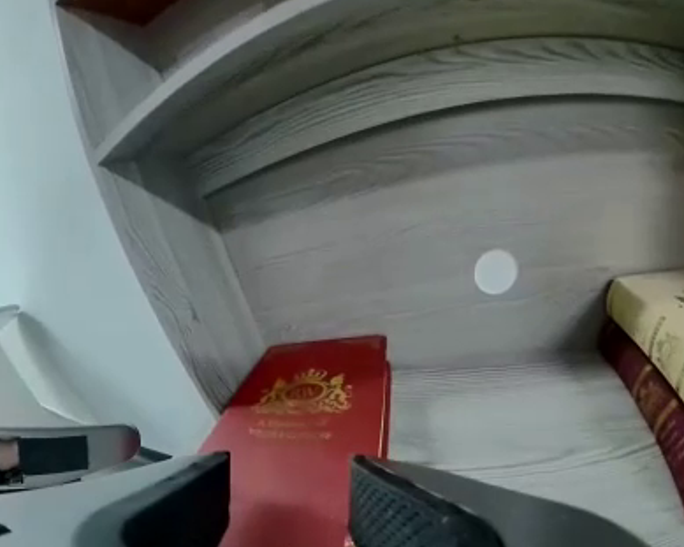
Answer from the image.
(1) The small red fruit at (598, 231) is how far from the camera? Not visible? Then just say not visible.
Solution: not visible
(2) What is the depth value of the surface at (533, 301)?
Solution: I'd say 27.2 centimetres.
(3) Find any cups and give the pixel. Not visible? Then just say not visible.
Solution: not visible
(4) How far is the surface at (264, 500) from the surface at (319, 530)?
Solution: ~4.8 centimetres
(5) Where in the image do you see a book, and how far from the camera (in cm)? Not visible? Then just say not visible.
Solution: (312, 426), 20.1 centimetres
